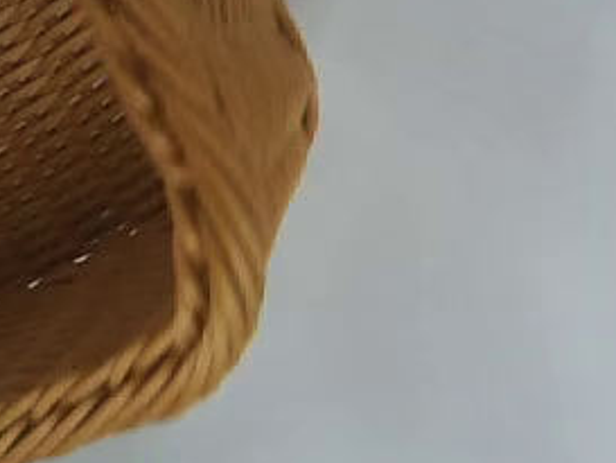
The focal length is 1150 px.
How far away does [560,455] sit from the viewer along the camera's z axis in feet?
0.995

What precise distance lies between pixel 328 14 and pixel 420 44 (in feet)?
0.096

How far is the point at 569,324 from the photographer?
0.964ft

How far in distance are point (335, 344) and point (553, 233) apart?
0.077 metres

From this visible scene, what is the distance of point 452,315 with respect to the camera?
12.26 inches

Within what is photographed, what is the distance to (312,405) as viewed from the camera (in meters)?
0.344

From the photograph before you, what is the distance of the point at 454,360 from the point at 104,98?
0.436ft

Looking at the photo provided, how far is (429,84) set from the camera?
30.0cm

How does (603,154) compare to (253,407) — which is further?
(253,407)

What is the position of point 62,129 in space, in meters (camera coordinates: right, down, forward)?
(-0.077, -0.032, 0.352)

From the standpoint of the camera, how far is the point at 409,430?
32.8 cm

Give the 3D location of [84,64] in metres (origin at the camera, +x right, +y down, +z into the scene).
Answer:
(-0.068, -0.051, 0.344)

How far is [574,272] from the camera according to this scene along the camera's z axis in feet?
0.951

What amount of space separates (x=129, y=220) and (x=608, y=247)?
150 millimetres

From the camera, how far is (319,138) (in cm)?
32.0

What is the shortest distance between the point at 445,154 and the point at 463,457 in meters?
0.087

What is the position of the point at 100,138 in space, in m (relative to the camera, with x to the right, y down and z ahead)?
(-0.064, -0.029, 0.351)

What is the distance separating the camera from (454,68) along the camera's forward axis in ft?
0.969
